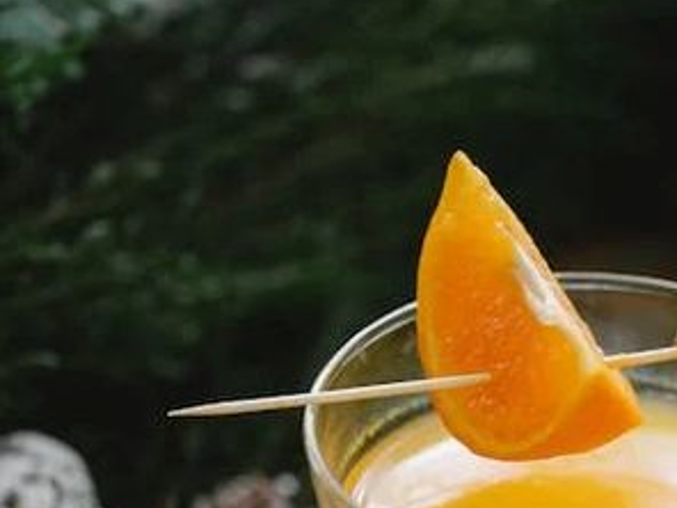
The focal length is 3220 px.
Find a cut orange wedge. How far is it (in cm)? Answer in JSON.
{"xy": [508, 335], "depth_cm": 49.6}
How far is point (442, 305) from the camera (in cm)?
50.3
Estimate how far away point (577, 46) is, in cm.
73.4
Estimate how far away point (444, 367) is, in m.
0.504
